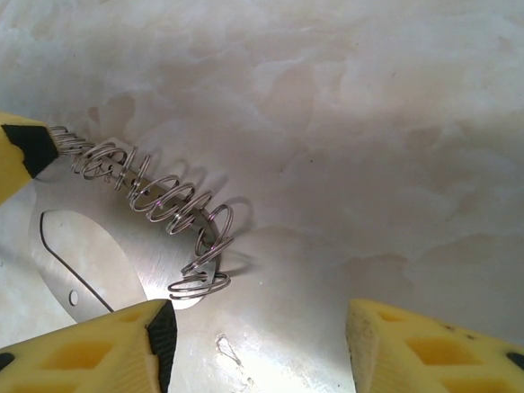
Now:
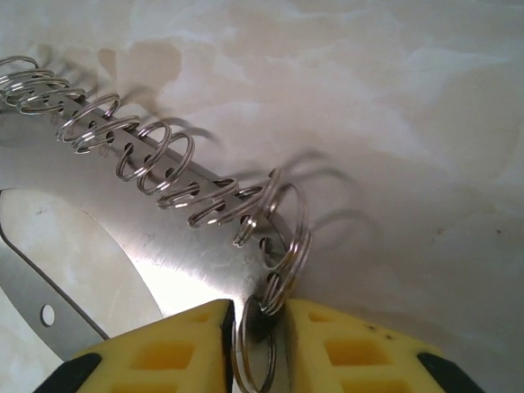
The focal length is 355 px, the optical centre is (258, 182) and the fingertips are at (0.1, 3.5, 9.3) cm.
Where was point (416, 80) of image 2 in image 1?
[259, 83]
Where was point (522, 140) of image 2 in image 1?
[316, 104]
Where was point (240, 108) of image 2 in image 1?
[169, 124]
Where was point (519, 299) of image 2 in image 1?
[327, 198]
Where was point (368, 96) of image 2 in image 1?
[237, 98]
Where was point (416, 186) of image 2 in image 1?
[267, 145]
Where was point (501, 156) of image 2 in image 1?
[307, 116]
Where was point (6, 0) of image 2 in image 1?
[31, 91]
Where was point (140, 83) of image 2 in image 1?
[114, 123]
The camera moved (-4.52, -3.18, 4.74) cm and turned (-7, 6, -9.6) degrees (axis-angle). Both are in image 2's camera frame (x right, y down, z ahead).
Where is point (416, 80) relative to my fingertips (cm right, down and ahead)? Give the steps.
In image 1: (259, 83)
Lens distortion: small
With the camera's turn undone = (259, 83) rotated by (7, -6, 9.6) degrees = (242, 33)
Shift in x = 242 - 416 = -174 px
Pixels from centre = 242 - 258 = -16 px
Depth = (focal length * move right - pixels from centre * move ahead) / shift = (355 * (-4.52) - (-16) * 4.74) / (-174) = (-1604.6 - (-75.84)) / (-174) = -1528.76 / (-174) = 8.8 cm
Right of the camera = (x - centre x) * depth / focal length = (416 - 258) * 8.8 / 355 = 3.9 cm
Down from the camera = (y - centre y) * depth / focal length = (80 - 182) * 8.8 / 355 = -2.5 cm
From the fingertips = (right, down, depth) - fingertips = (3.9, -2.5, 8.8) - (0.1, 3.5, 9.3) = (3.8, -6.0, -0.5) cm
Would the fingertips close on that exact spot? no
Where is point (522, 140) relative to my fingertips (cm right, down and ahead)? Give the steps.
In image 1: (316, 104)
Lens distortion: small
With the camera's turn undone = (316, 104) rotated by (7, -6, 9.6) degrees = (296, 67)
Shift in x = 296 - 522 = -226 px
Pixels from centre = 296 - 258 = 38 px
Depth = (focal length * move right - pixels from centre * move ahead) / shift = (355 * (-4.52) - 38 * 4.74) / (-226) = (-1604.6 - 180.12) / (-226) = -1784.72 / (-226) = 7.9 cm
Right of the camera = (x - centre x) * depth / focal length = (522 - 258) * 7.9 / 355 = 5.9 cm
Down from the camera = (y - centre y) * depth / focal length = (140 - 182) * 7.9 / 355 = -0.9 cm
From the fingertips = (right, down, depth) - fingertips = (5.9, -0.9, 7.9) - (0.1, 3.5, 9.3) = (5.8, -4.4, -1.4) cm
Would the fingertips close on that exact spot? no
